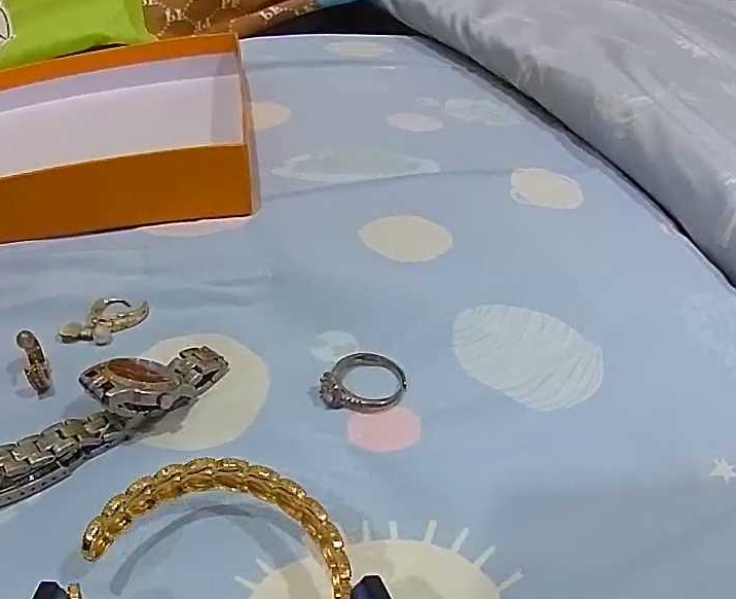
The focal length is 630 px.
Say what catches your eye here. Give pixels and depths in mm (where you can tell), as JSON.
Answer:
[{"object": "sheet", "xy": [568, 572], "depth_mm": 137}, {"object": "silver ring", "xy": [363, 379]}, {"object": "silver watch", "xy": [113, 403], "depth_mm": 154}]

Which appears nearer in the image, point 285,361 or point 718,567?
point 718,567

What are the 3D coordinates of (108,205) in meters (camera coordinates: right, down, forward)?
(-0.101, -0.041, 0.239)

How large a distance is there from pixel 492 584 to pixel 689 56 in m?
0.464

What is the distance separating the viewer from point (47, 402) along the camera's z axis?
16.9 centimetres

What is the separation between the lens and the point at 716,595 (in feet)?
0.435

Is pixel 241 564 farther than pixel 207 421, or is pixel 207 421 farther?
pixel 207 421

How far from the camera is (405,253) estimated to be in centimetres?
23.6

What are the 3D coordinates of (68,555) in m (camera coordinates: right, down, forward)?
(-0.070, 0.060, 0.130)

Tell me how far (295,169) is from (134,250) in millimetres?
91

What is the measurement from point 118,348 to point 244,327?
40mm

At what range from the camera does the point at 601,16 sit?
48.6cm

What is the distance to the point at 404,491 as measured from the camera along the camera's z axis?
0.501ft

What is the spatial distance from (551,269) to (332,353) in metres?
0.097

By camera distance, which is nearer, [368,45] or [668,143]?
[668,143]

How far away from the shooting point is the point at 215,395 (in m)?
0.174

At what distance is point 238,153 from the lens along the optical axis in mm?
240

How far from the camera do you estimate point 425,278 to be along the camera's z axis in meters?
0.224
